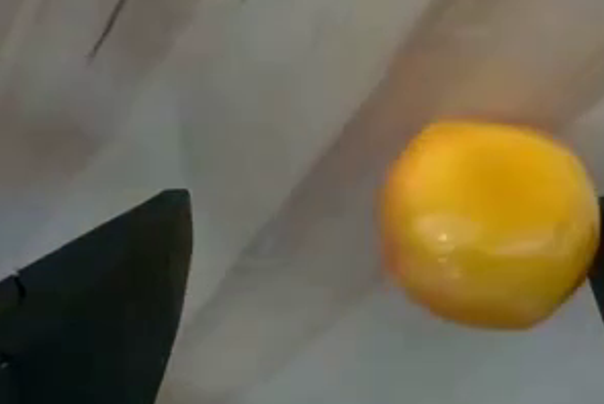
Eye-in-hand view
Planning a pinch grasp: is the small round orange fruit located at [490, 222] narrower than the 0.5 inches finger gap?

No

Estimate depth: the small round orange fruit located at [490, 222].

90 millimetres

